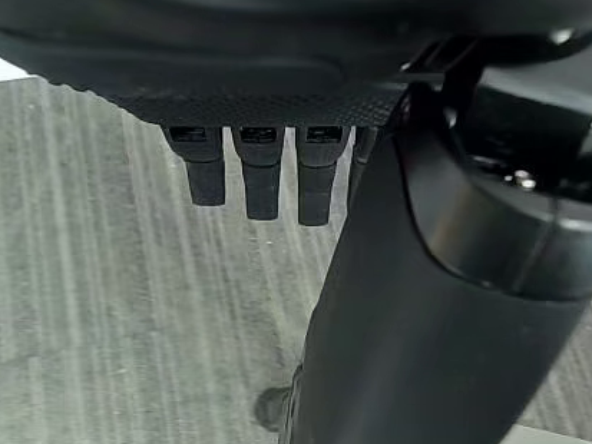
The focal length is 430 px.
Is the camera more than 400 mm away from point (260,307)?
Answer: yep
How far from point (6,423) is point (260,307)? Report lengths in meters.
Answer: approx. 0.317 m
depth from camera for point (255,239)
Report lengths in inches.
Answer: approx. 23.2 in
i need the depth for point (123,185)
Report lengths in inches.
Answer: approx. 22.9 in
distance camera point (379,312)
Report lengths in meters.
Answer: approx. 0.061 m
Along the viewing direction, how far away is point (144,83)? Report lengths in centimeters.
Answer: approx. 6.4 cm
